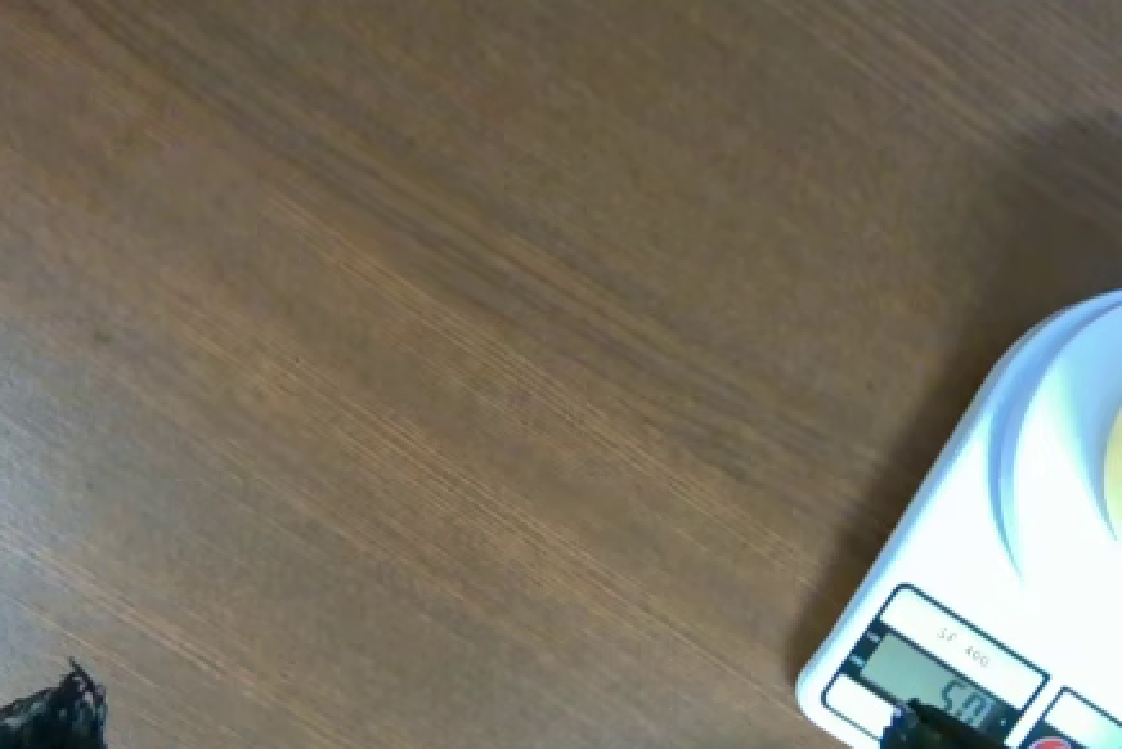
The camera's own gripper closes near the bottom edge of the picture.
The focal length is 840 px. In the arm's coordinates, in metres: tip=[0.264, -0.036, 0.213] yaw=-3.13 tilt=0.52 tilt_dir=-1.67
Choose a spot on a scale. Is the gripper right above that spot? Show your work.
Scale: pixel (1015, 624)
Spot straight below the gripper: (464, 574)
Error right in the image: about 0.203 m
Error up in the image: about -0.016 m
Image right, in the arm's axes = (cos(yaw), sin(yaw)) = (cos(-3.13), sin(-3.13)) = (-1.000, -0.012)
Image up, in the arm's axes = (-sin(yaw), cos(yaw)) = (0.012, -1.000)
Move = error right * image right + error up * image up = 0.203 * (-1.000, -0.012) + (-0.016) * (0.012, -1.000) = (-0.203, 0.014) m
Goal = tip + move = (0.264, -0.036) + (-0.203, 0.014) = (0.061, -0.022) m
Distance to move = sqrt((-0.203)^2 + 0.014^2) = 0.203 m
Lined up (within 0.02 m)? 0.203 >= 0.02, so no
